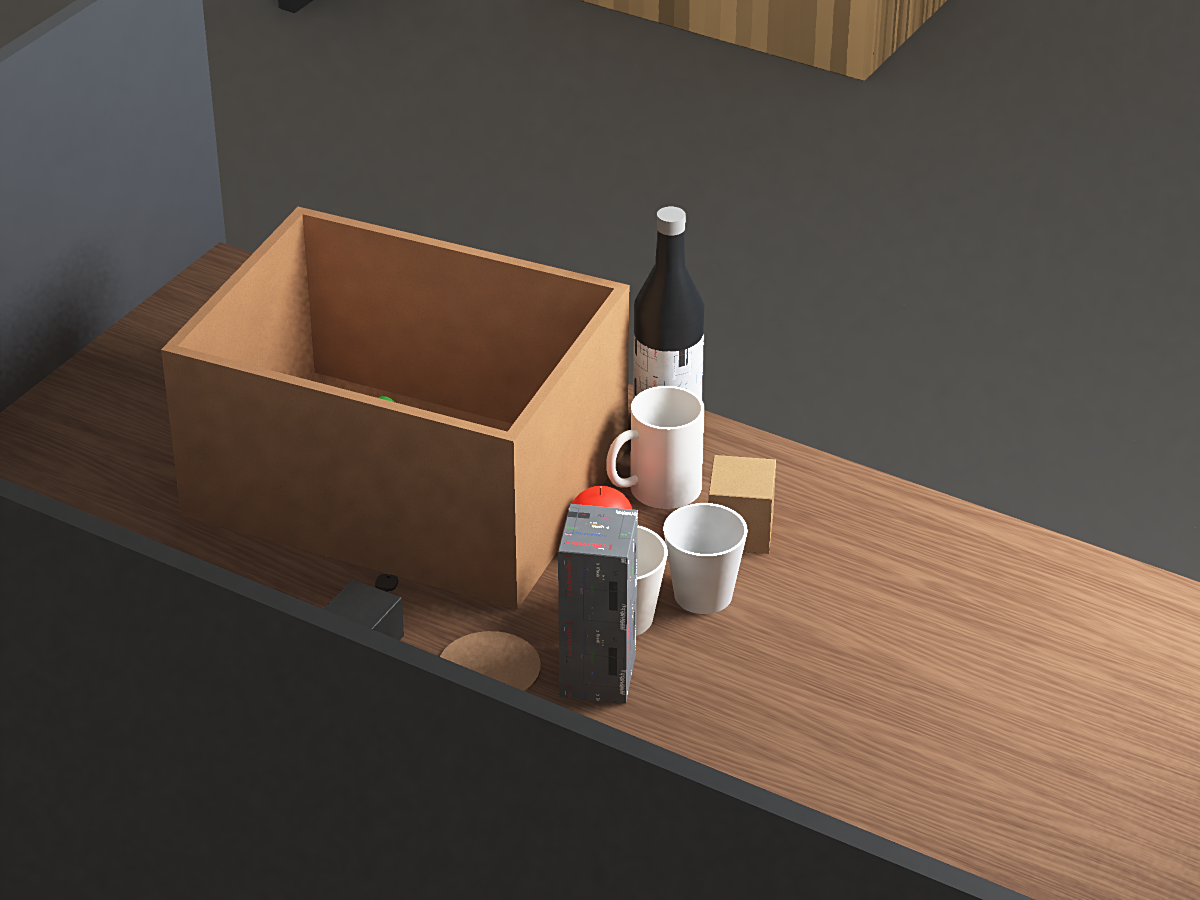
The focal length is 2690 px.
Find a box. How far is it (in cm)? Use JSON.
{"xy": [746, 495], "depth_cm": 281.9}
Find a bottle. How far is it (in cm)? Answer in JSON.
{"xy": [668, 315], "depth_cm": 287.3}
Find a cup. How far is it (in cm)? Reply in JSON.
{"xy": [704, 555], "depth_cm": 272.0}
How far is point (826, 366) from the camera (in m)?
4.47
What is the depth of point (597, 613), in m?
2.61
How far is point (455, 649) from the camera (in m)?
2.73
